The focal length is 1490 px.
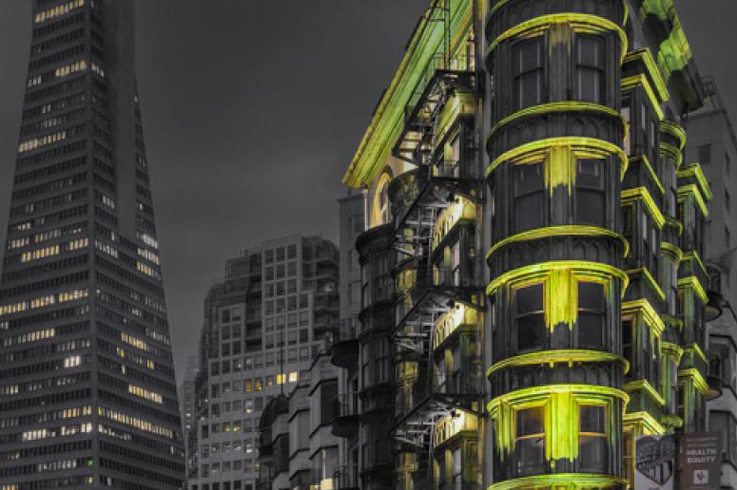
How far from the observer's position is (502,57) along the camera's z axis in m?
55.3

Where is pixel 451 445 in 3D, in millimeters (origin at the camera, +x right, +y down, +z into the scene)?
(3396, 8120, 61166)

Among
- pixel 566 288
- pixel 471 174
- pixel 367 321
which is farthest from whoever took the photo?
pixel 367 321

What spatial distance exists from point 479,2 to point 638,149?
10272 mm

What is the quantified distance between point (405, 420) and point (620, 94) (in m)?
16.4

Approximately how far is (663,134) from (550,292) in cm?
1513

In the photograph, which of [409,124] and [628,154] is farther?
[409,124]

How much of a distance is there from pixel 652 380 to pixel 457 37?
717 inches

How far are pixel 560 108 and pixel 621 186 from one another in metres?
4.98

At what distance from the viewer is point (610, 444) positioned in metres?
52.3

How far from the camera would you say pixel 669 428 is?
197ft

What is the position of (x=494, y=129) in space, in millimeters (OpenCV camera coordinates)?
(4761, -4331, 55559)

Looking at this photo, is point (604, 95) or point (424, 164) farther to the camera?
point (424, 164)

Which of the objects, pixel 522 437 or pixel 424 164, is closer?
pixel 522 437

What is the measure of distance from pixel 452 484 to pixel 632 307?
11.2 meters

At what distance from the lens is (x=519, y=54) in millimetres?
54723

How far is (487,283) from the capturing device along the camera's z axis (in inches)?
2300

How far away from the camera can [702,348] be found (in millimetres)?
74153

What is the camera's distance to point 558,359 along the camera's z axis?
5191 centimetres

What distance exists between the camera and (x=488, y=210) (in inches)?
2387

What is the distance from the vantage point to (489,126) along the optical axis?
6084cm

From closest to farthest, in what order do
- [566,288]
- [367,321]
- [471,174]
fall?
1. [566,288]
2. [471,174]
3. [367,321]

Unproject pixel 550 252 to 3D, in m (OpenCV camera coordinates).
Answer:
(6.43, 0.24, 52.62)
